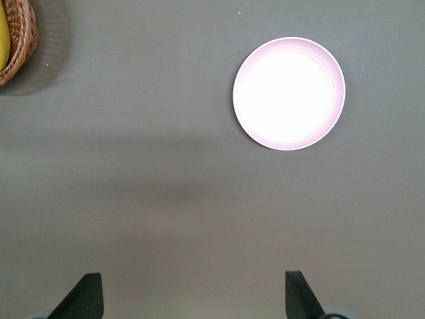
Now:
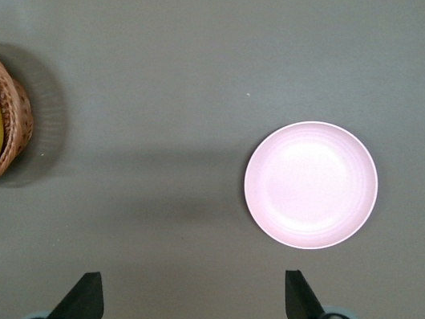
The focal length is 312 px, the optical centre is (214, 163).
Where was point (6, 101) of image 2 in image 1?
[13, 7]
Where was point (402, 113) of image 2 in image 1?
[371, 35]
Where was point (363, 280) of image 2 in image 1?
[328, 180]
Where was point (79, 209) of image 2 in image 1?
[82, 116]
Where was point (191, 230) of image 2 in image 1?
[184, 136]
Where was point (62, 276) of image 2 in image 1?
[67, 178]
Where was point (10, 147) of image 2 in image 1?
[20, 51]
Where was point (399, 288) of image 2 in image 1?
[357, 186]
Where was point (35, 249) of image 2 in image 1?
[41, 154]
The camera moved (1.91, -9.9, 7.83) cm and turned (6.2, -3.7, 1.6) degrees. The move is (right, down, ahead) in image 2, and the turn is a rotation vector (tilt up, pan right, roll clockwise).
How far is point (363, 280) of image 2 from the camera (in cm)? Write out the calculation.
Match in image 1: (328, 180)
Lens distortion: small
Without the rotation = (328, 180) rotated by (-6.2, 3.7, -1.6) degrees = (354, 211)
Shift in y = 211 - 280 = -69 px
Pixels from centre = 211 - 163 = 48 px
Depth = (focal length · move down - pixels from centre · move ahead) / shift = (312 · (-9.9) - 48 · 7.83) / (-69) = (-3088.8 - 375.84) / (-69) = -3464.64 / (-69) = 50.2 cm
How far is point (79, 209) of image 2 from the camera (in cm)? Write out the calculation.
Match in image 1: (82, 116)
Lens distortion: small
Without the rotation = (82, 116) rotated by (-6.2, 3.7, -1.6) degrees = (106, 154)
Shift in y = 154 - 209 = -55 px
Pixels from centre = 154 - 163 = -9 px
Depth = (focal length · move down - pixels from centre · move ahead) / shift = (312 · (-9.9) - (-9) · 7.83) / (-55) = (-3088.8 - (-70.47)) / (-55) = -3018.33 / (-55) = 54.9 cm
